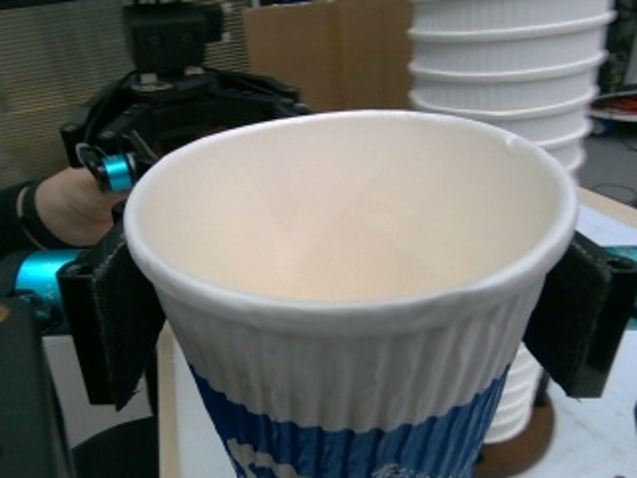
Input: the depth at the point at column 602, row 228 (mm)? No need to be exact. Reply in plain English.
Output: The estimated depth of the point at column 602, row 228 from the camera is 500 mm.
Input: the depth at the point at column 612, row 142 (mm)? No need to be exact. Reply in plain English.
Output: The estimated depth of the point at column 612, row 142 from the camera is 2458 mm.
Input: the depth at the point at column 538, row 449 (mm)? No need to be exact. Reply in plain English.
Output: The estimated depth of the point at column 538, row 449 from the camera is 270 mm.
